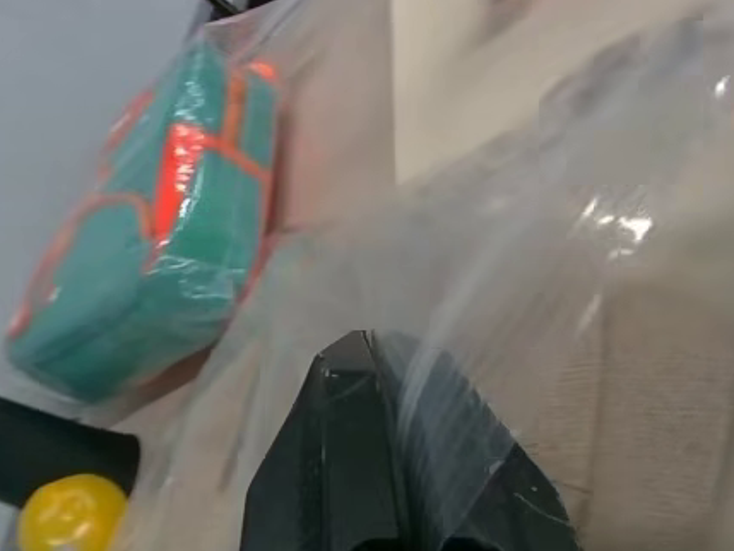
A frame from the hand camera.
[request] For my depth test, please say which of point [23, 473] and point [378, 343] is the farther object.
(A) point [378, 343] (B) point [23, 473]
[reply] (B)
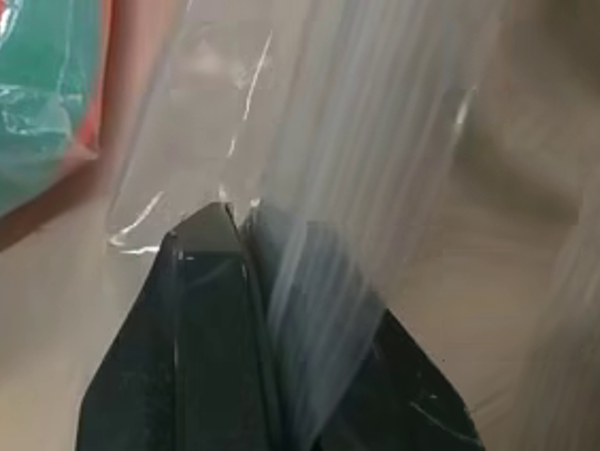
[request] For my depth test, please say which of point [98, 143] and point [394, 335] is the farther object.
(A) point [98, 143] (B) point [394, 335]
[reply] (A)
